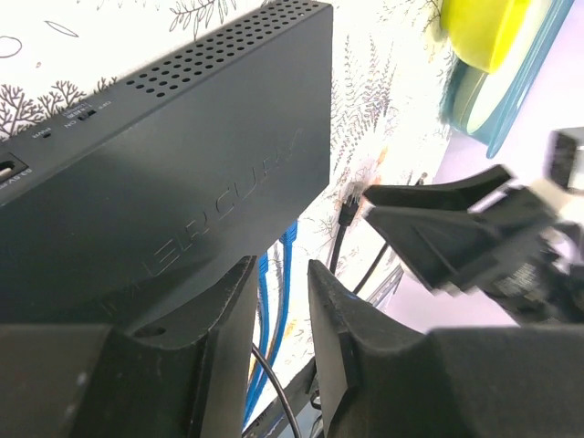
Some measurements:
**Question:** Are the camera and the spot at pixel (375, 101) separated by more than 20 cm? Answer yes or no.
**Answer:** yes

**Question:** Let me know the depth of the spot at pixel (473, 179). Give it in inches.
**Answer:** It's roughly 12.0 in from the lens.

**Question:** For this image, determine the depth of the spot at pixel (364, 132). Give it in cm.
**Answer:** Somewhere near 29.2 cm.

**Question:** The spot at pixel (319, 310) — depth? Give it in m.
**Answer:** Looks like 0.097 m.

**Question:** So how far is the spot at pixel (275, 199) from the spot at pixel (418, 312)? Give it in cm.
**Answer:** It comes to 74.8 cm.

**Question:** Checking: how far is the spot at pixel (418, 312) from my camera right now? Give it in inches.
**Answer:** That's 32.1 in.

